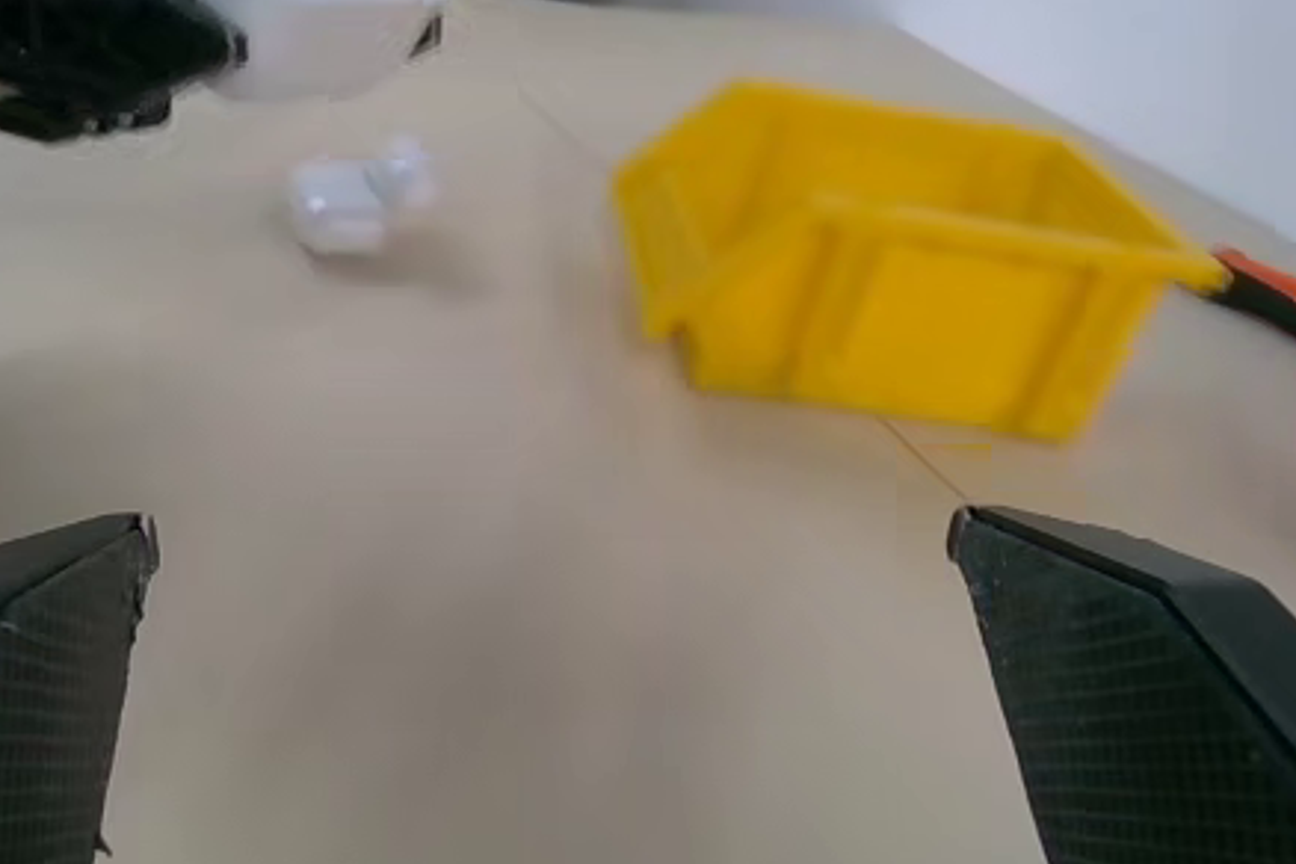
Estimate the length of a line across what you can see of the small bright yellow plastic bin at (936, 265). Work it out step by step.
Actual span ≈ 19.8 cm
Opposite edges: (620, 219), (1159, 298)
Span in pixels = √((1159 − 620)² + (298 − 219)²) = 545 px
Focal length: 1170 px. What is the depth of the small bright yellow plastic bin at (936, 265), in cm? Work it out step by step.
Depth = focal length × actual span ÷ span in pixels = 1170 × 19.8 ÷ 545 = 42.5 cm
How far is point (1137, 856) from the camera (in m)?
0.074
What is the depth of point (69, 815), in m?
0.081
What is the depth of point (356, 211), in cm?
44.2
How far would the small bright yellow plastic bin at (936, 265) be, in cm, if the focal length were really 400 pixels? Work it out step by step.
Depth = focal length × actual span ÷ span in pixels = 400 × 19.8 ÷ 545 = 14.5 cm
